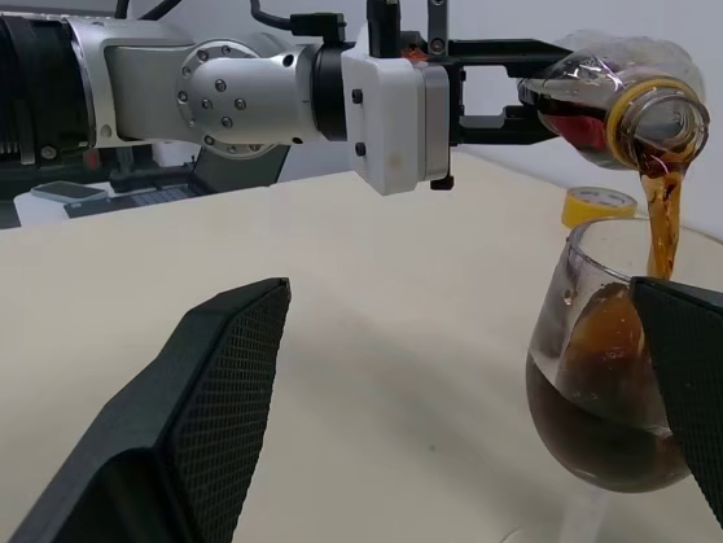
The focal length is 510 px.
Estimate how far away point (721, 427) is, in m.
0.074
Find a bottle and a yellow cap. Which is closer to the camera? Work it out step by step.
Bottle: at (619, 96), depth ≈ 16.2 cm
Yellow cap: at (586, 202), depth ≈ 59.4 cm
Depths: 16.2 < 59.4
Closer: bottle
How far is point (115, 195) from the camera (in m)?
0.922
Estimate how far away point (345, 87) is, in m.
0.205
